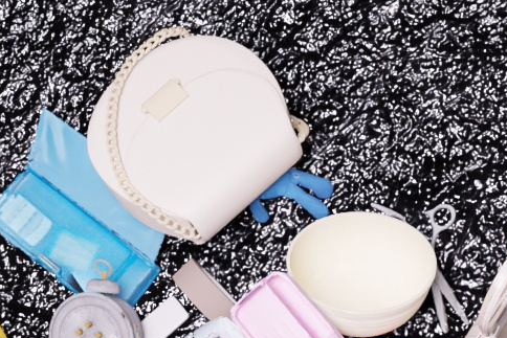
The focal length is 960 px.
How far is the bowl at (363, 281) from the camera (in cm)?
99.7
